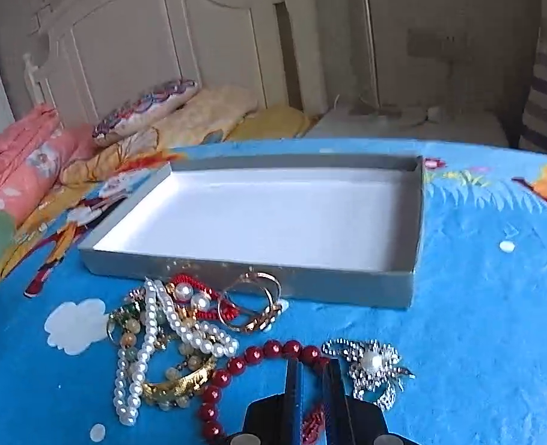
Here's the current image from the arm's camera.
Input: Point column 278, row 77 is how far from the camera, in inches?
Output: It's 45.8 inches away.
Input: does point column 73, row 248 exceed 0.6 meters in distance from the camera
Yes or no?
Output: no
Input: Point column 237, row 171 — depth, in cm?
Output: Looks like 41.4 centimeters.
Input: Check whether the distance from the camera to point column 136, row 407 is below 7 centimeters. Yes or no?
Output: no
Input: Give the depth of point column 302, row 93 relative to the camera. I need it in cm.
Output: About 114.6 centimeters from the camera.
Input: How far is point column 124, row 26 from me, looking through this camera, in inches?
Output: Somewhere near 49.0 inches.
